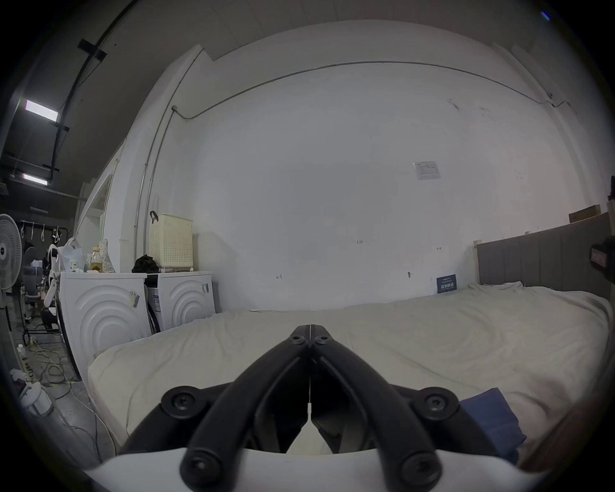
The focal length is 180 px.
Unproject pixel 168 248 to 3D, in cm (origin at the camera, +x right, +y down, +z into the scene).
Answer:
(-115.0, 1.2, 122.7)

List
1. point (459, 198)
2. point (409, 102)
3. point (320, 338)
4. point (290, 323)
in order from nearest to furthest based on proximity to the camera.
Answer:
point (320, 338), point (290, 323), point (459, 198), point (409, 102)

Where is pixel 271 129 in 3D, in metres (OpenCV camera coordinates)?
(-0.363, -1.181, 1.575)

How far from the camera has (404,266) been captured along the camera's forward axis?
3.934 feet

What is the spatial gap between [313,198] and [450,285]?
50.19 inches

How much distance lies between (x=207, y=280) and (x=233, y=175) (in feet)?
3.34

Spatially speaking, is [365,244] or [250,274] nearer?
[365,244]

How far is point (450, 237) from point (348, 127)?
1.27m

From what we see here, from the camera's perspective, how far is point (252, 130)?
1.64 m

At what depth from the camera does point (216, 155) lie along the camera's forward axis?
1.72 meters

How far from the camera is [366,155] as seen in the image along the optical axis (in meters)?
1.33

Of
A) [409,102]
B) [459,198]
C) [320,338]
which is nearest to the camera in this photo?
[320,338]

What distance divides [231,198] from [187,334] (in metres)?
1.26

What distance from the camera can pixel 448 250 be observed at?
1.12 m

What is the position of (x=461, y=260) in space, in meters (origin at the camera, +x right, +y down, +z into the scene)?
(1.190, 0.108, 1.083)

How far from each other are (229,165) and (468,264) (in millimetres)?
2358

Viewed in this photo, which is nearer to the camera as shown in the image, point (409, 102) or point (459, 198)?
point (459, 198)

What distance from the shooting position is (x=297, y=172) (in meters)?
1.46

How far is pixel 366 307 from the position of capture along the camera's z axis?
3.595 ft

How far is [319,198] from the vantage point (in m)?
1.39

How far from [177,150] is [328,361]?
9.709 feet

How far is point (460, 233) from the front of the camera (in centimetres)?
110.4
